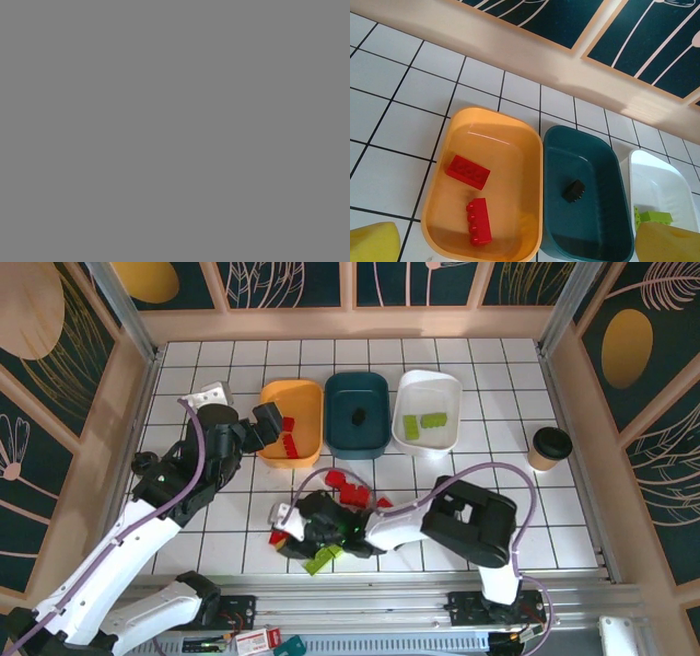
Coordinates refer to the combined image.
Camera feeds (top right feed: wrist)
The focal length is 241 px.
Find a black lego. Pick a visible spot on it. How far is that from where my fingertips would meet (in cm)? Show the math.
Where the fingertips would meet: at (516, 233), depth: about 9.4 cm
Black lego: at (574, 191), depth: about 43.5 cm
Forward = object depth - fingertip depth = 43.5 - 9.4 = 34.1 cm
Right of the fingertips: about 10.9 cm
Down from the fingertips: about 4.6 cm
Straight-line distance = sqrt(forward^2 + right^2 + down^2) = sqrt(34.1^2 + 10.9^2 + 4.6^2) = 36.1 cm
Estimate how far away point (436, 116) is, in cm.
45.1
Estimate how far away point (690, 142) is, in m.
0.761
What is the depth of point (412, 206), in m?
0.351
